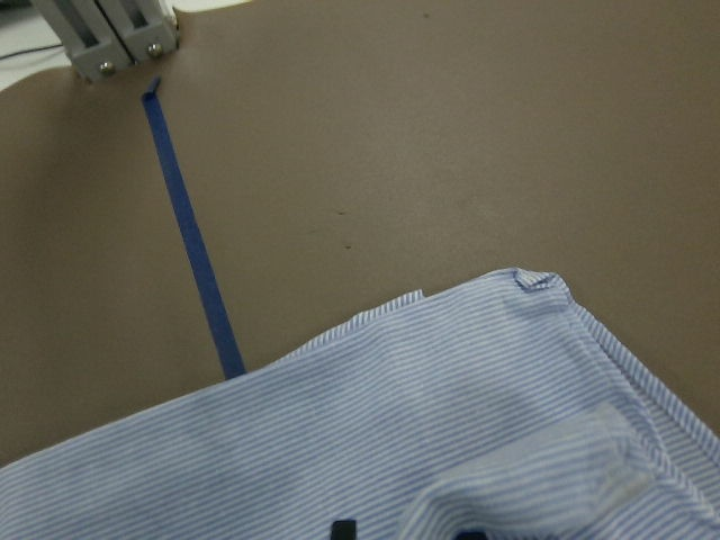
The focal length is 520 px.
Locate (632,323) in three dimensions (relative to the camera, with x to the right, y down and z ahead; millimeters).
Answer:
(124, 25, 237)

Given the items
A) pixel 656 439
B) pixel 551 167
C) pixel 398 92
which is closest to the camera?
pixel 656 439

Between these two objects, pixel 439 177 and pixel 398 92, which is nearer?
pixel 439 177

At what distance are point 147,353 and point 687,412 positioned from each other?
0.800 ft

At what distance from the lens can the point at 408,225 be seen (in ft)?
0.893

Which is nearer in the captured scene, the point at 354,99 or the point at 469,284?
the point at 469,284

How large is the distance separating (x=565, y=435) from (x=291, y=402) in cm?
11.5

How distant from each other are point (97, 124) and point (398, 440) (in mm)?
267

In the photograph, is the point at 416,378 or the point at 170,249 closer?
the point at 416,378

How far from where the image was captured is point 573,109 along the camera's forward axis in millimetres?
292

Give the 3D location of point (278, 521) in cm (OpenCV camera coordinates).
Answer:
(-3.4, 10.3, 21.1)

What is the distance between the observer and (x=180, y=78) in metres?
0.338

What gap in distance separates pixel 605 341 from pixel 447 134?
0.457ft

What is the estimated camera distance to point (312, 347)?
0.247m

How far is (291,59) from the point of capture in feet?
1.095

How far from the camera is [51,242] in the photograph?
0.962 ft

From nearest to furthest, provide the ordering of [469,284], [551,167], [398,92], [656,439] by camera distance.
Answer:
[656,439], [469,284], [551,167], [398,92]

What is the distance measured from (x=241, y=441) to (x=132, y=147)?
0.195 metres

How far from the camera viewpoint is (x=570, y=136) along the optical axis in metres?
0.284

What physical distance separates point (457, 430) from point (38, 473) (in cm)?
18.3

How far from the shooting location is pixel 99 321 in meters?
0.268

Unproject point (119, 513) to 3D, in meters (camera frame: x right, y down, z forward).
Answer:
(-0.100, 0.101, 0.214)

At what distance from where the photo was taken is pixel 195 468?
0.722 feet
